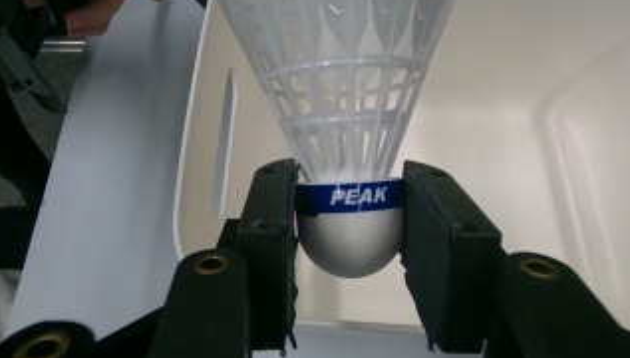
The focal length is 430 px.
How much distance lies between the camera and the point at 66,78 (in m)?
1.130

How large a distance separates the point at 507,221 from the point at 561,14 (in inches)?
5.38

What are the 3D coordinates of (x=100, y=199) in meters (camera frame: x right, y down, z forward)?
(-0.156, 0.015, 0.309)

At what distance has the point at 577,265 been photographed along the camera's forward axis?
11.27 inches

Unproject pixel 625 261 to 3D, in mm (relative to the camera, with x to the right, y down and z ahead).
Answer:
(196, 52, 278)

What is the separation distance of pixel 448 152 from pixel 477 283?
0.259 m

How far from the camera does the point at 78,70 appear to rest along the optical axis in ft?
1.153

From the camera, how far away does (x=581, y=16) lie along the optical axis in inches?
10.43

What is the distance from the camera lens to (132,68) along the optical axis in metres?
0.352

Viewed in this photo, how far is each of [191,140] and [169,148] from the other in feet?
0.564

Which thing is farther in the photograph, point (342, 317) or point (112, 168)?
point (112, 168)

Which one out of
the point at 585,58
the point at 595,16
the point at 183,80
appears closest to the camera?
the point at 595,16

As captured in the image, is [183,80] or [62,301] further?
[183,80]

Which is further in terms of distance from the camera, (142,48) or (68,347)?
(142,48)

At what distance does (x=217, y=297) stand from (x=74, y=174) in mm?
307

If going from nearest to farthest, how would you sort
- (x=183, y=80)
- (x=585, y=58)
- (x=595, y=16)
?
(x=595, y=16), (x=585, y=58), (x=183, y=80)

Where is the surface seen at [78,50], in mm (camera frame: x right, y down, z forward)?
(-655, -355, 1160)

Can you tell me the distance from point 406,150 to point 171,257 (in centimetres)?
18.3

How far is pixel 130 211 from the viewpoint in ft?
1.004

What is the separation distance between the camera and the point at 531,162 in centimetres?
31.6

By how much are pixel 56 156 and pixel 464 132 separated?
31.0cm

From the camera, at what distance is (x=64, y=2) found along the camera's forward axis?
264 mm

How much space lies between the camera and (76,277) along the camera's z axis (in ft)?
0.947
